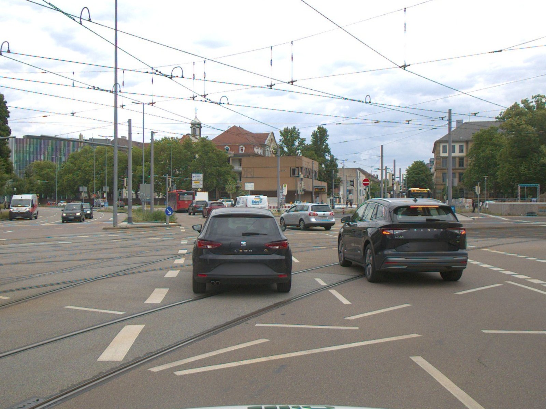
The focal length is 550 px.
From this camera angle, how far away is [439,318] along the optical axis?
24.2 ft

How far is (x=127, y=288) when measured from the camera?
9.93 metres

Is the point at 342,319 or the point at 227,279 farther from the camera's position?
the point at 227,279

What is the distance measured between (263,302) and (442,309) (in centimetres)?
268

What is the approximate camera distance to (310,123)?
31.7 m

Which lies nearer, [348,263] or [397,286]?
[397,286]

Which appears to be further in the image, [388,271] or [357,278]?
[357,278]

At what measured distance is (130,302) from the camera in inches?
334

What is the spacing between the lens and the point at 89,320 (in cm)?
728

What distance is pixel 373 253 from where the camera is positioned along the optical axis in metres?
11.0

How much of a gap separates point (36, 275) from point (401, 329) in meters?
8.30

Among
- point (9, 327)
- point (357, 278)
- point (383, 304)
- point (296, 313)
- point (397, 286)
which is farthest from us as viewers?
point (357, 278)

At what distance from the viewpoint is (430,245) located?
990cm

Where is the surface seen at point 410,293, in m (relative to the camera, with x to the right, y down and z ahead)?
(2.32, 1.43, 9.37)

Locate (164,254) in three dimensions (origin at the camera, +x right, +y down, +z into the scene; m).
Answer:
(-3.26, 1.42, 16.47)

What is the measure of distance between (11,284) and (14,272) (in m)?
1.91

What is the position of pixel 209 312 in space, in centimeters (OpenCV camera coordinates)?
(-89, 145, 778)

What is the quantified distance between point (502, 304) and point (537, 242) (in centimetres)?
1467

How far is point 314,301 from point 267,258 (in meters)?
0.97

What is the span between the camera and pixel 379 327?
6864 mm

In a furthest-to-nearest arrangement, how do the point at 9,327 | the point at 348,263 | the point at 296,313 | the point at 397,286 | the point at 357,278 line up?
the point at 348,263 → the point at 357,278 → the point at 397,286 → the point at 296,313 → the point at 9,327

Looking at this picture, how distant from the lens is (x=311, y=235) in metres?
25.7

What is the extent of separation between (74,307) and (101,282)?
255cm
